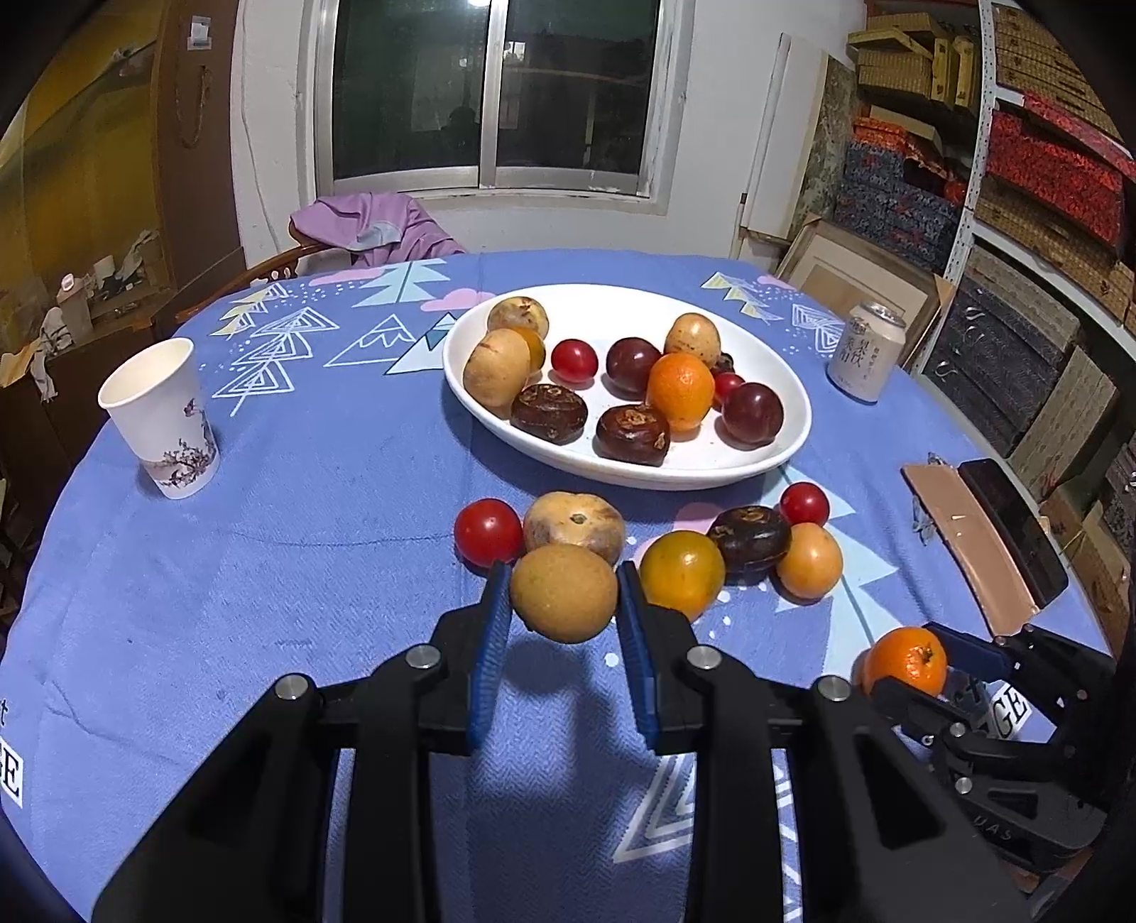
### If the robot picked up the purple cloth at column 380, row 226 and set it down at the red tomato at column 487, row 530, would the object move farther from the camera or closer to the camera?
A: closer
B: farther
A: closer

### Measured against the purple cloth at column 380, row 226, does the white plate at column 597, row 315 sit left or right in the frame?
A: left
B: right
B: right

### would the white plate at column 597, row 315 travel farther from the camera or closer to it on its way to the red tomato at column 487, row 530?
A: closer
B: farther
A: closer

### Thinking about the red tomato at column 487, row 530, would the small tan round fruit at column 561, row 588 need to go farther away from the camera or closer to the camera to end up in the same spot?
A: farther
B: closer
A: farther

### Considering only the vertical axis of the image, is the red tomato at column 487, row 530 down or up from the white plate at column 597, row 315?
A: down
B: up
A: down

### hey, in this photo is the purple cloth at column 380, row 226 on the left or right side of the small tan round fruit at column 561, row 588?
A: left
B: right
A: left

